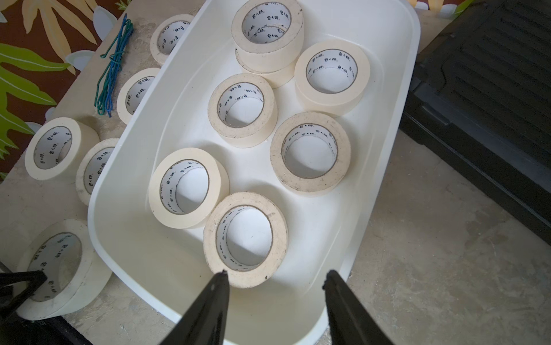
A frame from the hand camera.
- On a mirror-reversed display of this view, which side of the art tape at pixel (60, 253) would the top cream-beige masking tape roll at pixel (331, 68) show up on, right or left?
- left
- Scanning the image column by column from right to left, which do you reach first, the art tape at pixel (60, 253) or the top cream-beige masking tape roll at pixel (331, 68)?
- the top cream-beige masking tape roll
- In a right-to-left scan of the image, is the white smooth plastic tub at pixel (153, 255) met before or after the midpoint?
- after
